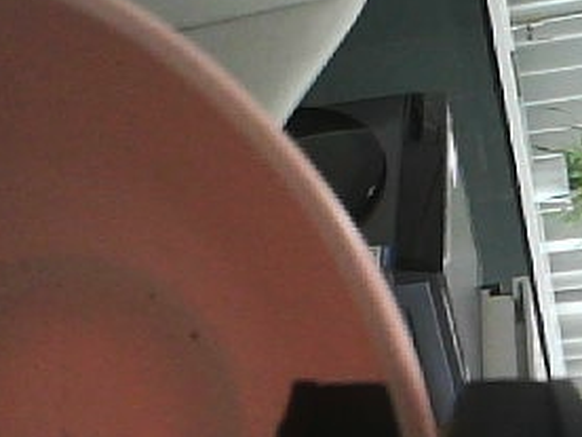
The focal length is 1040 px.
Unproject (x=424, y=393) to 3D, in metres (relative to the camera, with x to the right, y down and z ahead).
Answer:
(0.014, 0.018, 0.107)

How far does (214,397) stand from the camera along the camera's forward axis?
0.174 m

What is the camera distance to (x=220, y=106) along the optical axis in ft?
0.394

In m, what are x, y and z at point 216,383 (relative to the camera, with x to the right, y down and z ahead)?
(-0.012, 0.027, 0.173)

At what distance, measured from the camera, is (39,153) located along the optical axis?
162mm

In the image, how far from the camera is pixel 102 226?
0.558 feet

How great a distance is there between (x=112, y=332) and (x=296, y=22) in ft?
3.086

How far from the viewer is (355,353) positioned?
0.476ft

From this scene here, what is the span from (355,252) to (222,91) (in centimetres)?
2.5

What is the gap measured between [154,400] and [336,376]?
37 mm

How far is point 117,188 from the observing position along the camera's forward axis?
0.165 metres

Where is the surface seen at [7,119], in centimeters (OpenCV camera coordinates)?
(-4.1, -1.5, 15.7)

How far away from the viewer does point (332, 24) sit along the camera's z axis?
3.596ft

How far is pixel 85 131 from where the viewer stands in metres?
0.157

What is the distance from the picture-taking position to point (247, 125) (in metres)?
0.119
